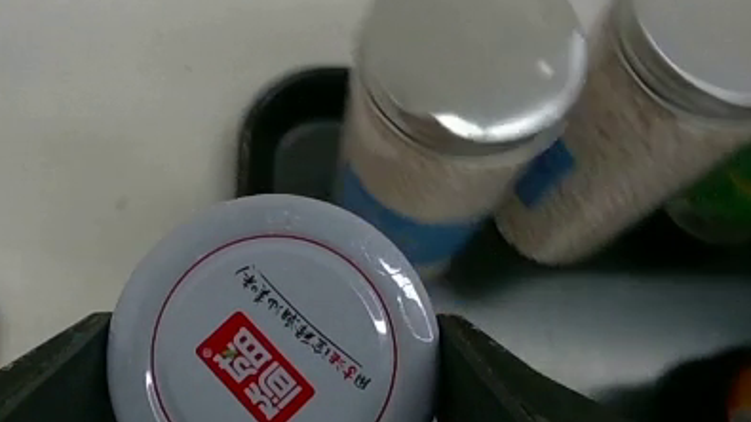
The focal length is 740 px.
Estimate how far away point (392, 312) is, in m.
0.136
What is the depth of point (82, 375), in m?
0.122
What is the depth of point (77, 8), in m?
0.361
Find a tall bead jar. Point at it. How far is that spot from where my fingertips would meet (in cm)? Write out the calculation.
Where the fingertips would meet: at (275, 333), depth ≈ 14.9 cm
Tall bead jar: at (721, 35), depth ≈ 19.3 cm
Forward = object depth - fingertip depth = 19.3 - 14.9 = 4.4 cm
Right of the fingertips ≈ 11.6 cm
Down from the fingertips ≈ -7.3 cm
Total distance = √(forward² + right² + down²) = √(4.4² + 11.6² + (-7.3)²) = 14.4 cm
